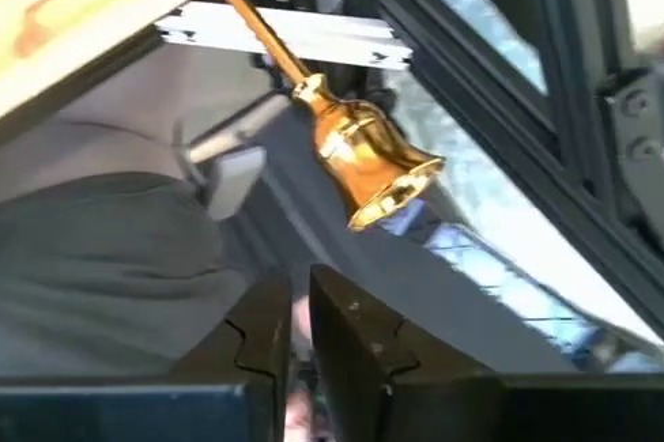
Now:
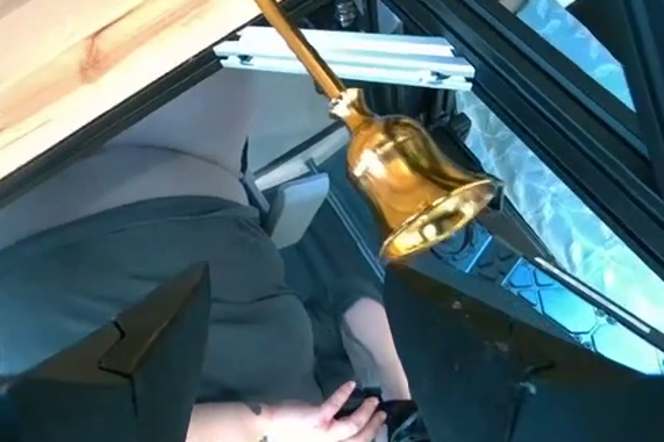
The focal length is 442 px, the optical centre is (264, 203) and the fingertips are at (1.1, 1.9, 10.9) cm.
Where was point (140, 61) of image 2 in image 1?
[79, 36]
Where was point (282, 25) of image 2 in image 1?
[242, 7]
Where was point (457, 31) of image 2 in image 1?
[394, 14]
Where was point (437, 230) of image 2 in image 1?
[394, 203]
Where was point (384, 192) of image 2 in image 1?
[351, 173]
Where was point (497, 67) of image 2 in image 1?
[428, 47]
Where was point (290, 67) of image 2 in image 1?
[233, 43]
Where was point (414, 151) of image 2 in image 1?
[377, 135]
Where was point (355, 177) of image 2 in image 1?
[322, 158]
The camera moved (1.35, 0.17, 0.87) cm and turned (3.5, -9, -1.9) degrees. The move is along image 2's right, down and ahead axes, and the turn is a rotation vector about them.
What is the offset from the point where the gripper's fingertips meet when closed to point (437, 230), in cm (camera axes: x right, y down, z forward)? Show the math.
In image 1: (394, 203)
Lens distortion: small
With the camera's turn undone = (394, 203) rotated by (-3.5, 9, 1.9) degrees = (474, 237)
Shift in x = 474 - 437 = 37 px
Pixels from centre = 474 - 264 = 210 px
Depth = (focal length * move right - pixels from centre * move ahead) / shift = (442 * 1.35 - 210 * 0.87) / 37 = (596.7 - 182.7) / 37 = 414 / 37 = 11.2 cm
Right of the camera = (x - centre x) * depth / focal length = (437 - 264) * 11.2 / 442 = 4.4 cm
Down from the camera = (y - centre y) * depth / focal length = (230 - 203) * 11.2 / 442 = 0.7 cm
From the fingertips = (right, down, depth) - fingertips = (4.4, 0.7, 11.2) - (1.1, 1.9, 10.9) = (3.3, -1.2, 0.3) cm
Between the fingers? maybe
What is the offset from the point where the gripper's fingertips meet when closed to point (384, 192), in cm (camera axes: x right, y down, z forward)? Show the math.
In image 1: (351, 173)
Lens distortion: small
With the camera's turn undone = (351, 173) rotated by (-3.5, 9, 1.9) degrees = (426, 204)
Shift in x = 426 - 384 = 42 px
Pixels from centre = 426 - 264 = 162 px
Depth = (focal length * move right - pixels from centre * move ahead) / shift = (442 * 1.35 - 162 * 0.87) / 42 = (596.7 - 140.94) / 42 = 455.76 / 42 = 10.9 cm
Right of the camera = (x - centre x) * depth / focal length = (384 - 264) * 10.9 / 442 = 3.0 cm
Down from the camera = (y - centre y) * depth / focal length = (192 - 203) * 10.9 / 442 = -0.3 cm
From the fingertips = (right, down, depth) - fingertips = (3.0, -0.3, 10.9) - (1.1, 1.9, 10.9) = (1.9, -2.2, 0.0) cm
Between the fingers? no
